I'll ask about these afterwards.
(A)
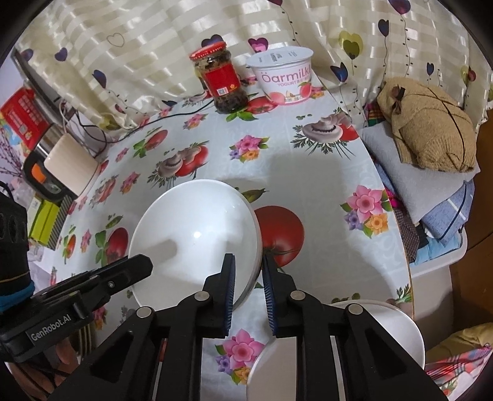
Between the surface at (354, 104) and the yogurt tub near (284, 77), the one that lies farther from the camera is the surface at (354, 104).
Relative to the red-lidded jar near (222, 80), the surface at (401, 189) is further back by 5.7 cm.
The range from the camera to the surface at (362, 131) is 40.3 cm.
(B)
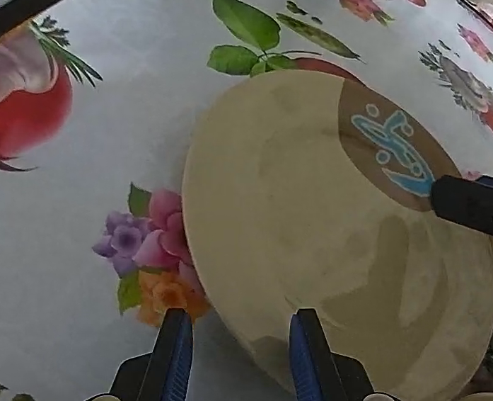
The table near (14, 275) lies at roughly 11.9 cm from the camera.
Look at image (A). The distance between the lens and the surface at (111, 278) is 10.1 cm.
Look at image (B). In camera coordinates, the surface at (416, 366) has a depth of 14.5 cm.
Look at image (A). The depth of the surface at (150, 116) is 46.5 cm.
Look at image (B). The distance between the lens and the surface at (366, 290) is 16.0 cm.
